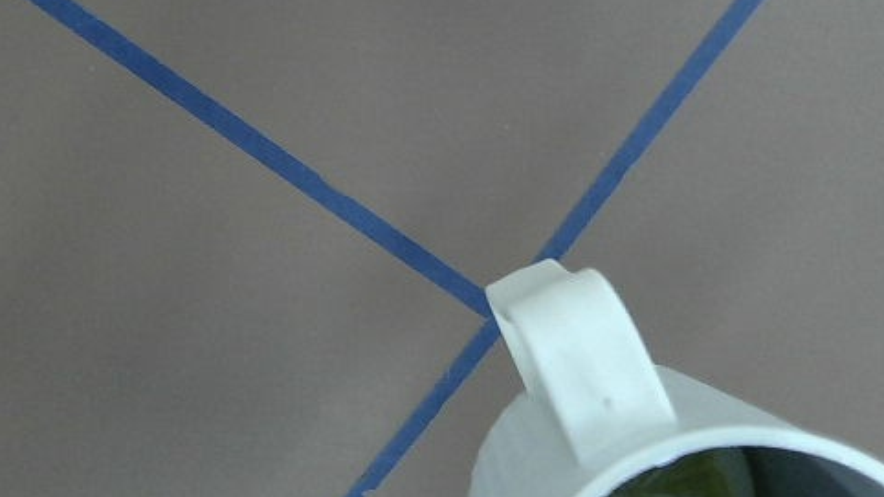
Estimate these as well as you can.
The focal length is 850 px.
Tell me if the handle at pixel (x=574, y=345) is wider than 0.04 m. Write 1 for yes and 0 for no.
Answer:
0
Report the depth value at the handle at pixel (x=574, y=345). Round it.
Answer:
0.15 m.
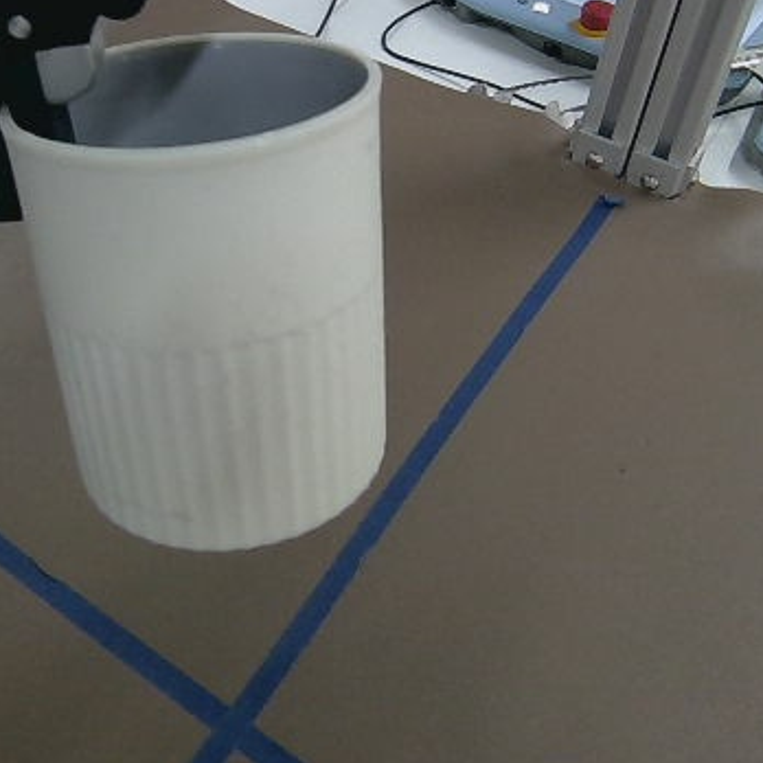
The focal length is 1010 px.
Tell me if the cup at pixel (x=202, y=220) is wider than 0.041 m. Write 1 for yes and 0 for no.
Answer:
1
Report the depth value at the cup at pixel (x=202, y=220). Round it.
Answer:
0.20 m.
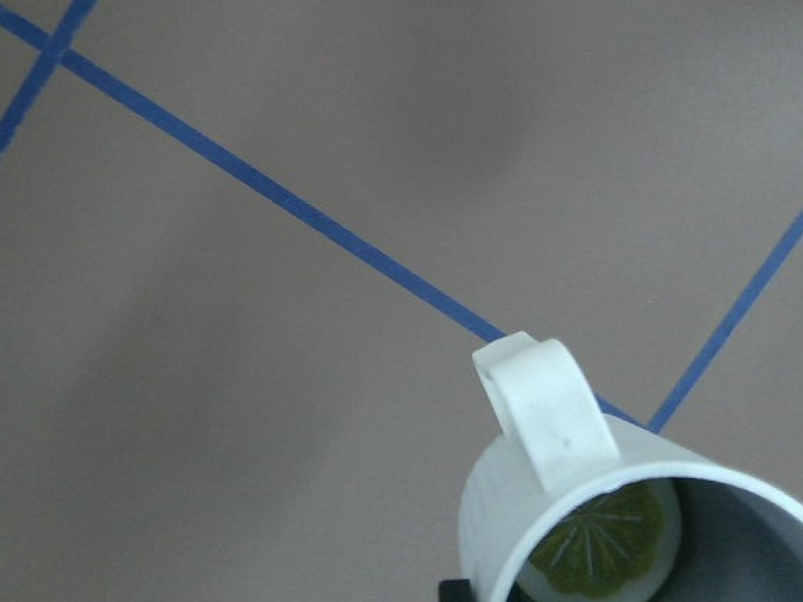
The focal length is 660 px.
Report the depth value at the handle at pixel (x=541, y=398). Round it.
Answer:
0.16 m.
